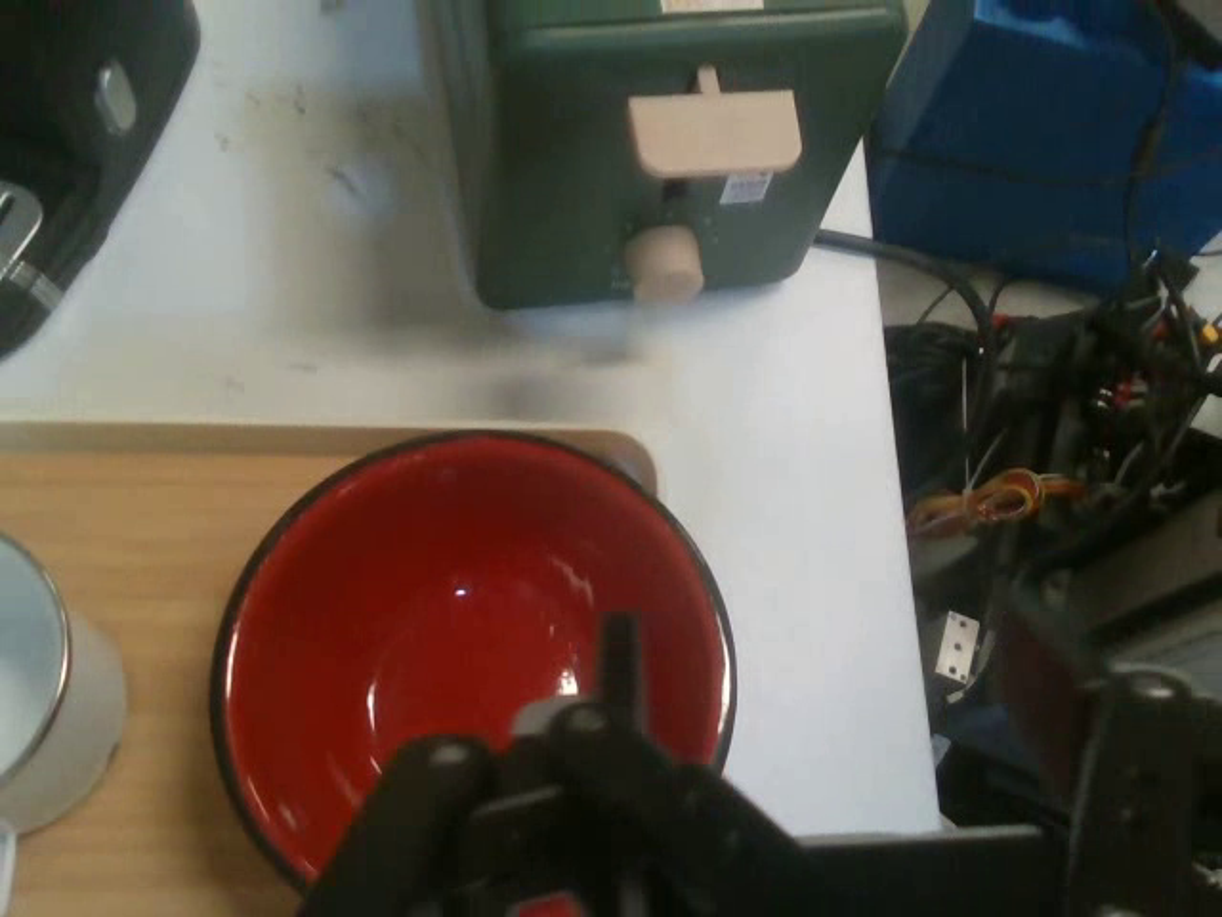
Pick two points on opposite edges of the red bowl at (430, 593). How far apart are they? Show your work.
True size: about 15.5 cm
Edge pixels: (212, 706), (703, 563)
Apparent size = sqrt((703 - 212)^2 + (706 - 563)^2) = 511 px
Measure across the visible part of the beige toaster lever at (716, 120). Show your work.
True size: about 5.0 cm
Edge pixels: (630, 127), (797, 115)
Apparent size = sqrt((797 - 630)^2 + (127 - 115)^2) = 167 px
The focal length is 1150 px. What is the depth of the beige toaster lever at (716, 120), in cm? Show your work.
Distance = focal length * true size / apparent size = 1150 * 5.0 / 167 = 34.4 cm
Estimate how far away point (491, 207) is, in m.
0.395
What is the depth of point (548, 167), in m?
0.375
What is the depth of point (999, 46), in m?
0.917
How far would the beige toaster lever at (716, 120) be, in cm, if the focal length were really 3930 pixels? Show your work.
Distance = focal length * true size / apparent size = 3930 * 5.0 / 167 = 117.7 cm
